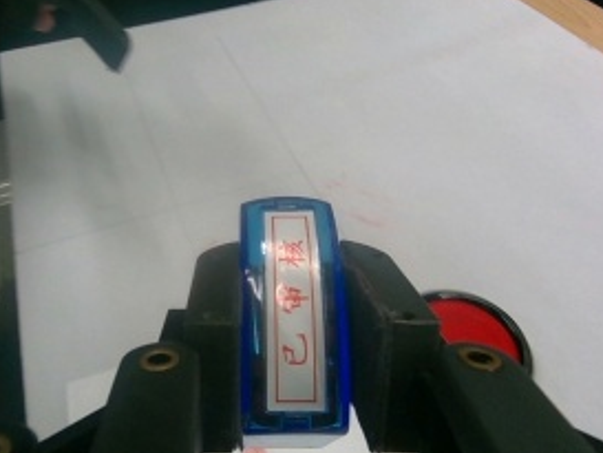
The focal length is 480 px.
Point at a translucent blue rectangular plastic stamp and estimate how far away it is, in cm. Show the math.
Pixel: (294, 321)
Edges: (294, 197), (294, 445)
Span in pixels = 445 − 197 = 248 px
True span ≈ 4.6 cm
Depth = focal length × true span ÷ span in pixels = 480 × 4.6 ÷ 248 = 8.9 cm
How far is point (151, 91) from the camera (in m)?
0.403
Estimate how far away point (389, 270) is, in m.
0.089
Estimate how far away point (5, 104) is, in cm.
40.2
